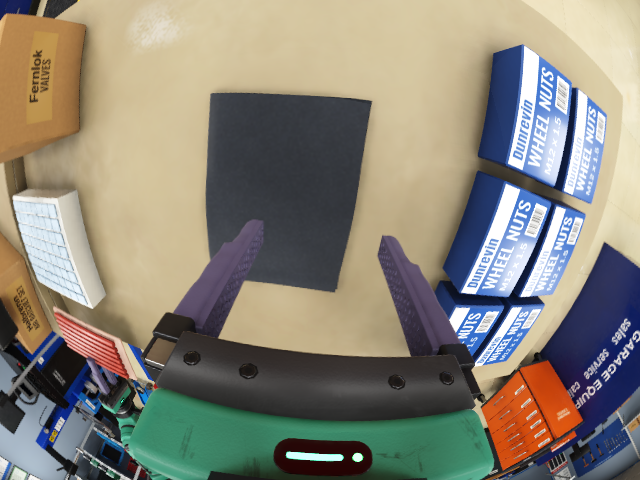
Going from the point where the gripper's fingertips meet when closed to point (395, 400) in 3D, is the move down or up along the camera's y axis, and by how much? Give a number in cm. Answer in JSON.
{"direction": "down", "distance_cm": 3.9}

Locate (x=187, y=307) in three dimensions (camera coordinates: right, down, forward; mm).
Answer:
(-49, 25, 80)

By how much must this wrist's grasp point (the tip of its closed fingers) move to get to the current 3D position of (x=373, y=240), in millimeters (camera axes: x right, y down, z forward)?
(54, 1, 83)

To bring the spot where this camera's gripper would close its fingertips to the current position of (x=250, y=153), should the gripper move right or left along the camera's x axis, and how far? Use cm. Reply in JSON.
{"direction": "left", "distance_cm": 6.6}

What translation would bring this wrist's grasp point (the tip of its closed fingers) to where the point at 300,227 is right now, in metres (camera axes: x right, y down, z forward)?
(-0.021, -0.012, 0.076)

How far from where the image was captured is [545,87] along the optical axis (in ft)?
0.41

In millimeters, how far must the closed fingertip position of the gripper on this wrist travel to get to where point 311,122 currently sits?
108

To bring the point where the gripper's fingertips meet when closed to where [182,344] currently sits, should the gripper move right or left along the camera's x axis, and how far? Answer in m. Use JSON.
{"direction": "left", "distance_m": 0.038}

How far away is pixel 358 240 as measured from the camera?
0.25 meters

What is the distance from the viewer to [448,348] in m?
0.07

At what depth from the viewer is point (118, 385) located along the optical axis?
34.8 cm

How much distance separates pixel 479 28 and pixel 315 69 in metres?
0.18

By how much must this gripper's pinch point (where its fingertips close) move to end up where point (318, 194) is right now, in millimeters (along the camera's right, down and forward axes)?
(-3, -42, 61)

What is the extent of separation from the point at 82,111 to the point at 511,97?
482 millimetres

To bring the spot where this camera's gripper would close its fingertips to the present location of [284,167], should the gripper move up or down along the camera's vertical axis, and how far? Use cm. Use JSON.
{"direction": "up", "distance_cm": 6.6}

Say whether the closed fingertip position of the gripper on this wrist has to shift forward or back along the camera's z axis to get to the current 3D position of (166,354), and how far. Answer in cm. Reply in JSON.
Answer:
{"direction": "back", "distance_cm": 11.0}

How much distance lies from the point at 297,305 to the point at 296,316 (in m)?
0.02

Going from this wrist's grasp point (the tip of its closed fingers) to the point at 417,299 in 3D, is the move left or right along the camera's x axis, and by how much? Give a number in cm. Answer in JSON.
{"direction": "right", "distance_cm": 4.3}

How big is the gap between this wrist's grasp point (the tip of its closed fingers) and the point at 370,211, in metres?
0.09

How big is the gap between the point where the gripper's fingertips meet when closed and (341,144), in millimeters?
95
